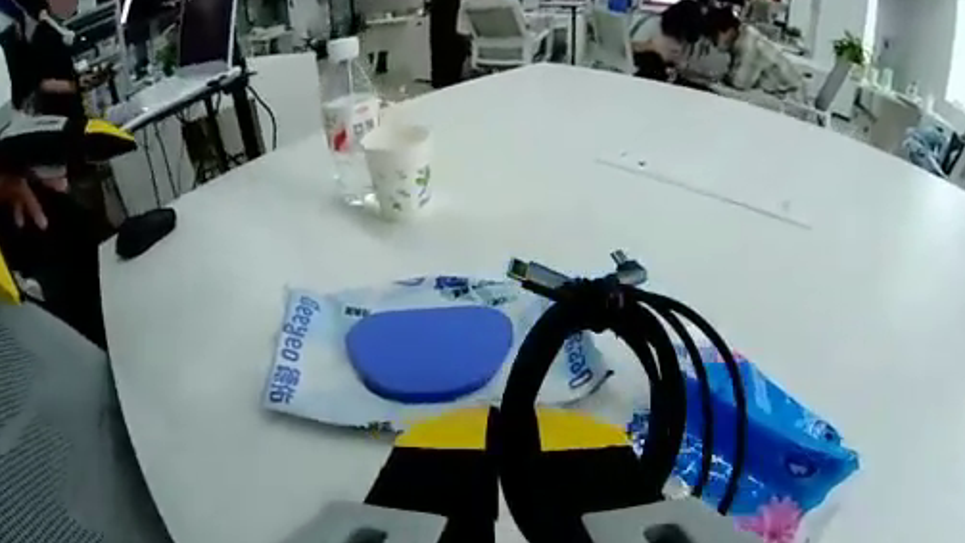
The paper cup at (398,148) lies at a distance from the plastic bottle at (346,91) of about 92 mm.
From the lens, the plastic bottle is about 367 mm away.
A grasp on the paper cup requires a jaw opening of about 59 mm.
